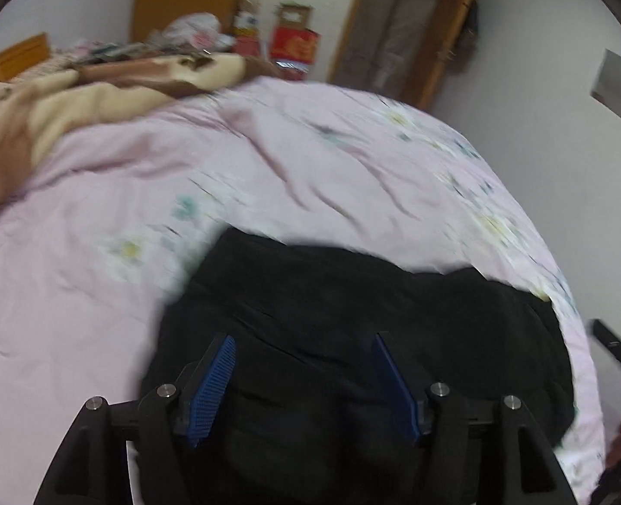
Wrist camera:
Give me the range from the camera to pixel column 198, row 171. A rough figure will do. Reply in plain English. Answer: Approximately 38 centimetres.
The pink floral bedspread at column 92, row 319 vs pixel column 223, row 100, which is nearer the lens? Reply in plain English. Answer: The pink floral bedspread at column 92, row 319, it seems.
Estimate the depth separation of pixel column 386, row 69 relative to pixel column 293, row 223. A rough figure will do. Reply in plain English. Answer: Pixel column 386, row 69 is 193 centimetres farther back.
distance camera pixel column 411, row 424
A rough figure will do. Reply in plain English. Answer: About 6 centimetres.
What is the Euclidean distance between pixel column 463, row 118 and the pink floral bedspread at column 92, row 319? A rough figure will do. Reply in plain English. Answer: It comes to 238 centimetres.
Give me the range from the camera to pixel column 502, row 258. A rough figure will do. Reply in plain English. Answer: The camera is 44 centimetres from pixel column 502, row 258.
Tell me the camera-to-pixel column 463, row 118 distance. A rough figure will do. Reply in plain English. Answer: Estimated at 169 centimetres.
